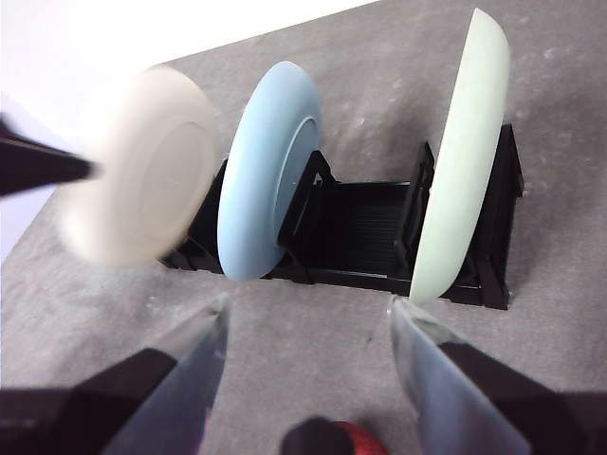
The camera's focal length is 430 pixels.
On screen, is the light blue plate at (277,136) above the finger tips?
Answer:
yes
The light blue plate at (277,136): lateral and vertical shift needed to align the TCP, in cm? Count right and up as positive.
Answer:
(-2.4, +2.1)
